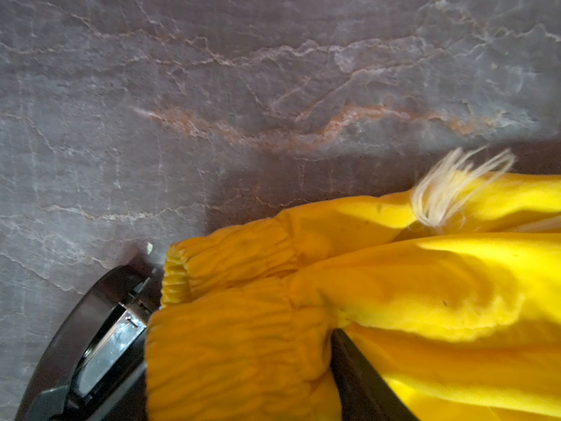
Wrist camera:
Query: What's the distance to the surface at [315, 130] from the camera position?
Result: ~11.9 centimetres
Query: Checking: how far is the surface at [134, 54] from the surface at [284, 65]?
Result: ~7.2 centimetres
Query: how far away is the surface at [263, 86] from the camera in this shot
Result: ~11.4 centimetres
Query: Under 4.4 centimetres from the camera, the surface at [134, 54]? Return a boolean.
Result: False
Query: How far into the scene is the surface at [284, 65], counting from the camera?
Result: ~11.3 centimetres
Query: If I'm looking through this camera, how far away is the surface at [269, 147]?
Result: ~11.9 centimetres
